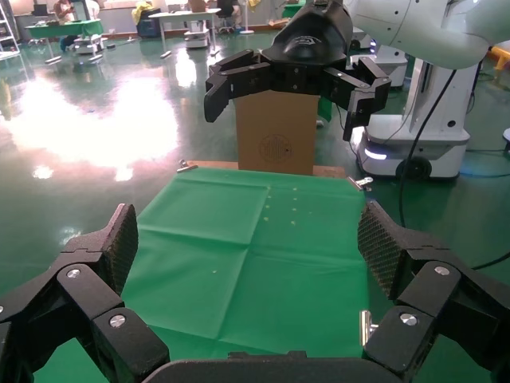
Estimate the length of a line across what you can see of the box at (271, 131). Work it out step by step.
True span ≈ 35.5 cm
Edge pixels: (237, 129), (315, 134)
Apparent span = √((315 − 237)² + (134 − 129)²) = 78 px
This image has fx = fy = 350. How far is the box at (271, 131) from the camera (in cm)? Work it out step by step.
Depth = focal length × true span ÷ apparent span = 350 × 35.5 ÷ 78 = 159.3 cm
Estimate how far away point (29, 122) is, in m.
2.983
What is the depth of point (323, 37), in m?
0.296
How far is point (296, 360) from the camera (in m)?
0.072
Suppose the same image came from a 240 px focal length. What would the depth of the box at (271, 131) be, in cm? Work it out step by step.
Depth = focal length × true span ÷ apparent span = 240 × 35.5 ÷ 78 = 109.2 cm
